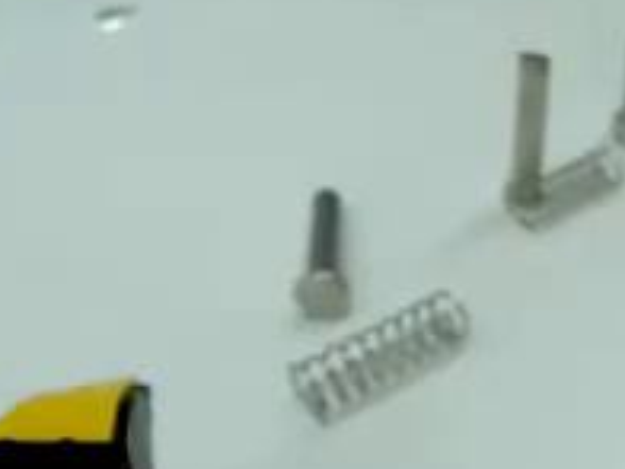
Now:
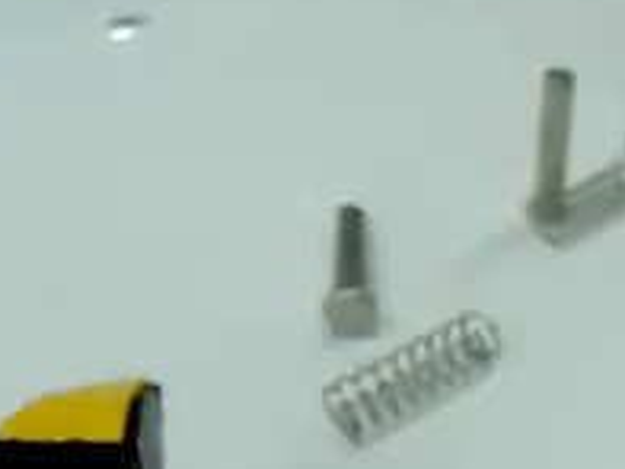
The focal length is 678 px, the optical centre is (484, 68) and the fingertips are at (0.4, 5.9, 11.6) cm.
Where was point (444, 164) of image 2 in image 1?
[422, 150]
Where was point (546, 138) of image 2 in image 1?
[523, 123]
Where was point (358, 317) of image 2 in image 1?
[331, 300]
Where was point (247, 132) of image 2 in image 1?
[228, 121]
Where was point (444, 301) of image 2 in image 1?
[417, 283]
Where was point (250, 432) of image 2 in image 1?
[222, 413]
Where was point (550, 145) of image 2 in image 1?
[526, 130]
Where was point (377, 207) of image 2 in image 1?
[354, 192]
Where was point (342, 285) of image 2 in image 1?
[316, 268]
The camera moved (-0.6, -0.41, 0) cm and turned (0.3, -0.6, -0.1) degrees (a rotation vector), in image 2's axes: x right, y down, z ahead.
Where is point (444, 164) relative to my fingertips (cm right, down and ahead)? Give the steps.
Match in image 1: (422, 150)
Lens distortion: too large to triangulate
Estimated depth ≈ 28.9 cm
Right of the camera = (x − centre x) × depth ÷ focal length = (444 − 484) × 28.9 ÷ 678 = -1.7 cm
Down from the camera = (y − centre y) × depth ÷ focal length = (164 − 68) × 28.9 ÷ 678 = 4.1 cm
From the fingertips = (right, down, depth) − fingertips = (-1.7, 4.1, 28.9) − (0.4, 5.9, 11.6) = (-2.1, -1.8, 17.3) cm
Is that point where the fingertips would close? no
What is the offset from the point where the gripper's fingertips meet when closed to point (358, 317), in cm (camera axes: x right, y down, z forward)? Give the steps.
Match in image 1: (331, 300)
Lens distortion: too large to triangulate
Estimated depth ≈ 18.7 cm
Right of the camera ≈ -3.7 cm
Down from the camera ≈ 7.3 cm
From the fingertips = (right, down, depth) − fingertips = (-3.7, 7.3, 18.7) − (0.4, 5.9, 11.6) = (-4.1, 1.4, 7.1) cm
Is that point where the fingertips would close? no
